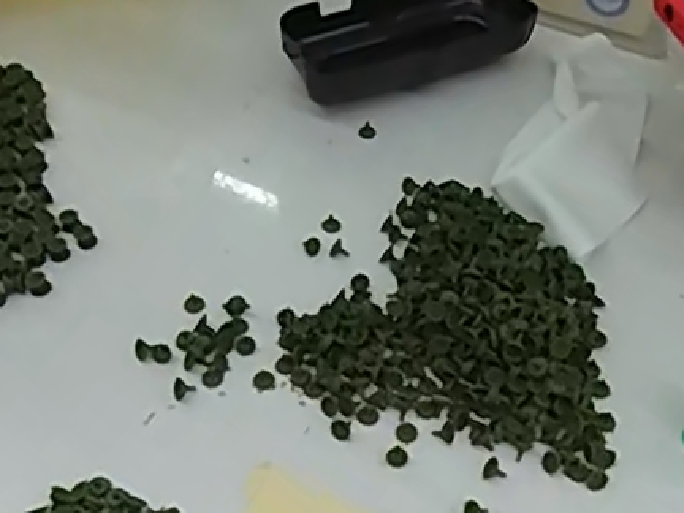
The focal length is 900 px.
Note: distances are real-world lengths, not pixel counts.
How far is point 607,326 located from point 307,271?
111mm

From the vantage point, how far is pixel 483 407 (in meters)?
0.295

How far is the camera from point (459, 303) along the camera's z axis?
12.10 inches

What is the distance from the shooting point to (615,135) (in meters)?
0.369

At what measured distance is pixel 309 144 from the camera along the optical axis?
38.0cm

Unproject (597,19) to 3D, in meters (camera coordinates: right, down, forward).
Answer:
(0.121, -0.112, 0.423)

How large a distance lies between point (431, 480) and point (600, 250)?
11.6cm

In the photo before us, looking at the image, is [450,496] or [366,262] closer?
[450,496]

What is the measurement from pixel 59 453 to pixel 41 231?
0.093 meters

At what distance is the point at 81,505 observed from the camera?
273 mm

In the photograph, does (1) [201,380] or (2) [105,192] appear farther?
(2) [105,192]

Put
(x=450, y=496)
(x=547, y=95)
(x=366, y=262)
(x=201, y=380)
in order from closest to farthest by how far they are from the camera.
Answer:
(x=450, y=496)
(x=201, y=380)
(x=366, y=262)
(x=547, y=95)

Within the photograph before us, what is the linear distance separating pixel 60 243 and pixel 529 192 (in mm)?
178

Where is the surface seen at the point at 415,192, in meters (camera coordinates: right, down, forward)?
(0.029, -0.025, 0.356)

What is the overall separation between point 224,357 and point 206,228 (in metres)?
0.062

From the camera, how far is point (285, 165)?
371mm

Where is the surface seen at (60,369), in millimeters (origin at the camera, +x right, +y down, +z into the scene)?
(-94, 38, 306)

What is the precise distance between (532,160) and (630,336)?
0.079 meters

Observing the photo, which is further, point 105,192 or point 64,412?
point 105,192

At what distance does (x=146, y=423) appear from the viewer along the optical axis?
296mm

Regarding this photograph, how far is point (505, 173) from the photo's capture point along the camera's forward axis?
1.154ft

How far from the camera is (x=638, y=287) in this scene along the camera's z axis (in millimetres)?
331

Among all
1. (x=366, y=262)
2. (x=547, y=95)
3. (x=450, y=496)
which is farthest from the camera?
(x=547, y=95)
